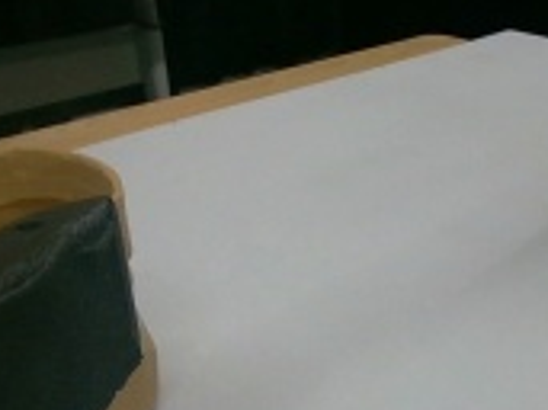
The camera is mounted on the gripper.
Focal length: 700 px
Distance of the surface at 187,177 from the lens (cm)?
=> 40.2 cm.
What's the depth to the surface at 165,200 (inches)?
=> I'd estimate 14.9 in.
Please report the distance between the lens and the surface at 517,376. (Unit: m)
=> Approximately 0.232 m.
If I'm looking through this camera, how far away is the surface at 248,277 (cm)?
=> Depth: 30.4 cm.
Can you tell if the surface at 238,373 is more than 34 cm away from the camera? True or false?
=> false
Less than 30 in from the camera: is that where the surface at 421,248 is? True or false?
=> true
